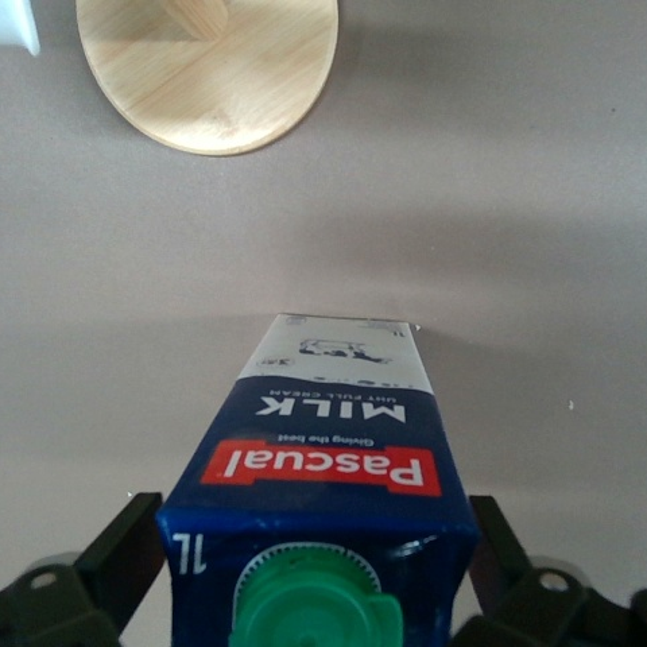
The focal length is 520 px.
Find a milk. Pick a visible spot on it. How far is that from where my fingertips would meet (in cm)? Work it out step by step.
Where the fingertips would meet: pixel (315, 526), depth ≈ 16.4 cm
Milk: pixel (337, 432), depth ≈ 15.0 cm
Ahead = object depth − fingertip depth = 15.0 − 16.4 = -1.4 cm
Right of the fingertips ≈ 0.7 cm
Down from the fingertips ≈ -3.3 cm
Distance = √(ahead² + right² + down²) = √((-1.4)² + 0.7² + (-3.3)²) = 3.7 cm
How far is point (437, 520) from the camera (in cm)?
11.3
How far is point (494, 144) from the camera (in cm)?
27.0
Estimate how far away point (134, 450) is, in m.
0.318
